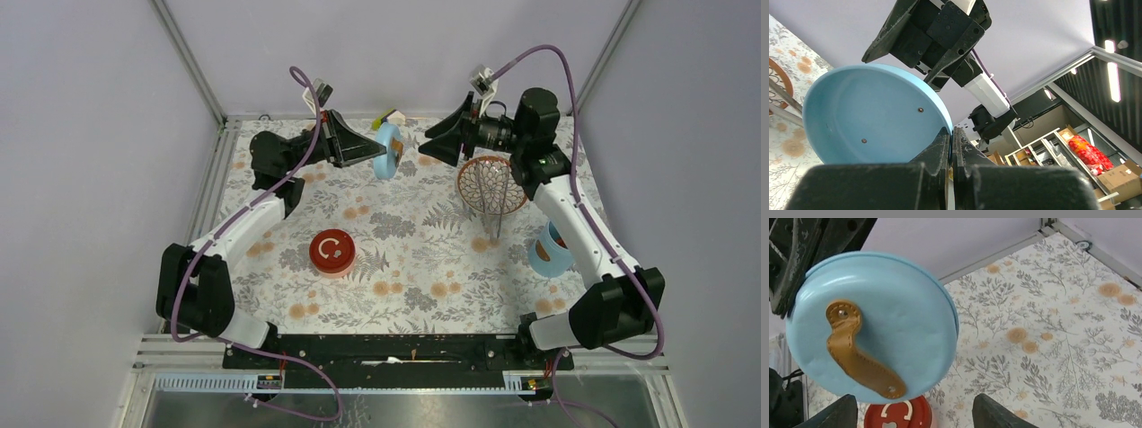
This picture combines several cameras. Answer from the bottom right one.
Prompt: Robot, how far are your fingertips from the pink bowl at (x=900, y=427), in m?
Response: 0.368 metres

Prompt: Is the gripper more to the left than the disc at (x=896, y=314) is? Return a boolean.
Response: false

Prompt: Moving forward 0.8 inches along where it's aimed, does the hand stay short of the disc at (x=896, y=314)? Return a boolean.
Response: true

